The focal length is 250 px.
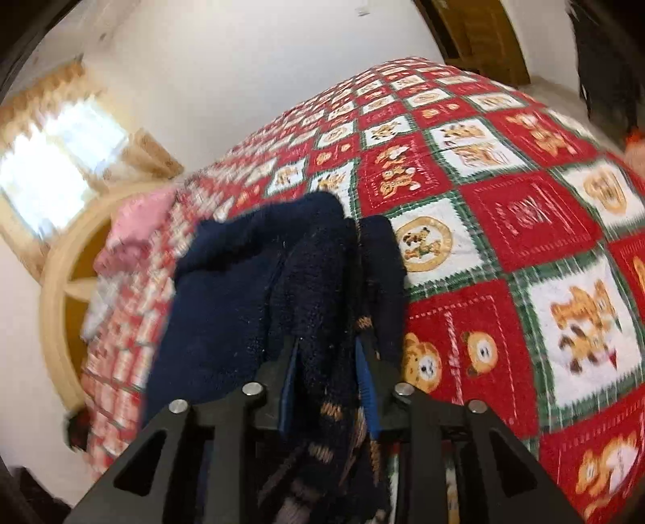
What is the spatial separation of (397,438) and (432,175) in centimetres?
21.8

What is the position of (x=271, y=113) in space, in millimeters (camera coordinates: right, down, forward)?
(-431, -1334, 1672)

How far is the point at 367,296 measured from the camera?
5.48 inches

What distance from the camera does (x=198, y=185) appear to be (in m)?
1.042

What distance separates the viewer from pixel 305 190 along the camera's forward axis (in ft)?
1.090

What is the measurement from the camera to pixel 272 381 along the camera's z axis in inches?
3.23

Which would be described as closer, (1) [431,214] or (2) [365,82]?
(1) [431,214]

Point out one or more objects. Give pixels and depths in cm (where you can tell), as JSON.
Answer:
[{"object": "cream curved headboard", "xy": [57, 290]}, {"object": "red patchwork quilt", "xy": [504, 226], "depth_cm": 13.6}, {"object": "bright curtained window", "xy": [53, 161]}]

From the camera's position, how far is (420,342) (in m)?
0.130

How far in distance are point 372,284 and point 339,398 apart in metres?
0.071

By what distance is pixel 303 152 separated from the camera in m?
0.434

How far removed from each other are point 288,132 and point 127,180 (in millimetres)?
1573

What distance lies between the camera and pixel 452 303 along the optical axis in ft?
0.433

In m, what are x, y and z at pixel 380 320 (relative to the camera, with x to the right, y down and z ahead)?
(0.031, 0.024, 0.133)

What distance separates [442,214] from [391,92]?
0.448 meters

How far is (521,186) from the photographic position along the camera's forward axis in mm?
142

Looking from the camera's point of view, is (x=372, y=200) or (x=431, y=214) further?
(x=372, y=200)

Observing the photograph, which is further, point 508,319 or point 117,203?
point 117,203
